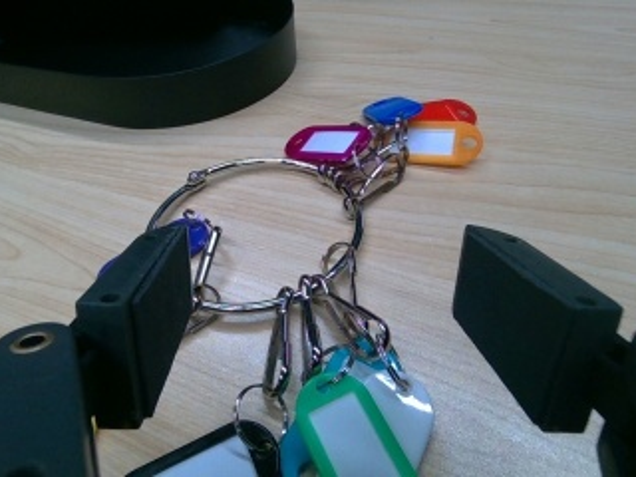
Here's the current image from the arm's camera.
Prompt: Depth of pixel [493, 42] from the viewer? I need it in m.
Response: 0.289

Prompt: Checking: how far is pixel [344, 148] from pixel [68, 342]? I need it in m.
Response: 0.146

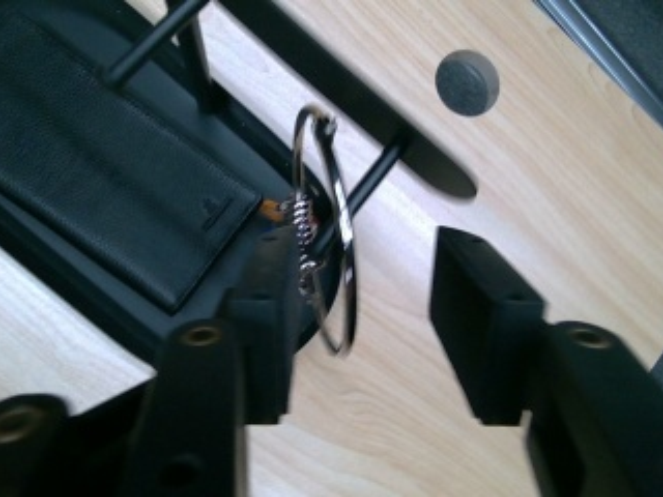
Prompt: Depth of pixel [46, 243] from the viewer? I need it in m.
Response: 0.279

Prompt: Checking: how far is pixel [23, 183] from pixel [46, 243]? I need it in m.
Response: 0.039

